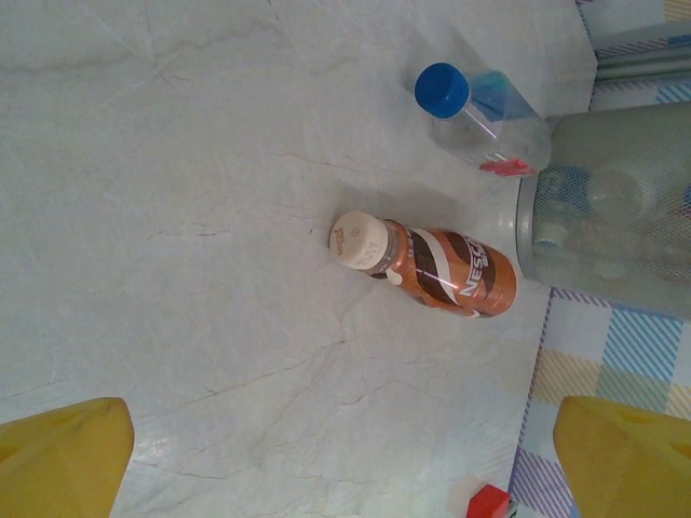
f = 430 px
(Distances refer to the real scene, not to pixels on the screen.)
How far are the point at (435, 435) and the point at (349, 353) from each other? About 18.9 centimeters
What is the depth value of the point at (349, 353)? About 28.7 centimeters
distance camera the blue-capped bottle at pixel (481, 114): About 28.2 centimeters
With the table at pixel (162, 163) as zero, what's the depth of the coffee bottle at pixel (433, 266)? About 9.2 centimeters
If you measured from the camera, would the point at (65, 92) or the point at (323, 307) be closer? The point at (65, 92)
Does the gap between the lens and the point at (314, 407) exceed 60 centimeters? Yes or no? No
